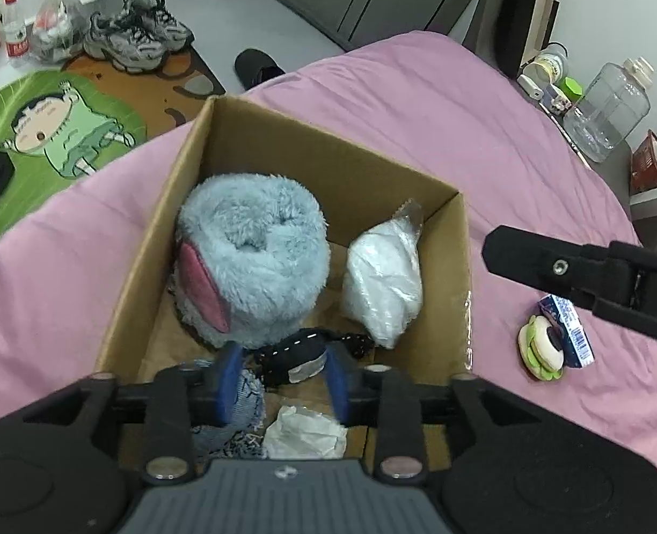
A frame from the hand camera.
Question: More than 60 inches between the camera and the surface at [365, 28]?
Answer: no

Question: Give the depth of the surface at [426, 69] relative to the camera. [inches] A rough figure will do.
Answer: It's roughly 17 inches from the lens.

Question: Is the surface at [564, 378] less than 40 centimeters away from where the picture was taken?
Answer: yes

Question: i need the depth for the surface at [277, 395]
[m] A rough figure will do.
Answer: The surface at [277, 395] sits about 0.22 meters away.

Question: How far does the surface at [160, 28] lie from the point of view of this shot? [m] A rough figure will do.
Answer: About 0.82 meters.

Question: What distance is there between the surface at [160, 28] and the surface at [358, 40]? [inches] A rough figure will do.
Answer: approx 25 inches

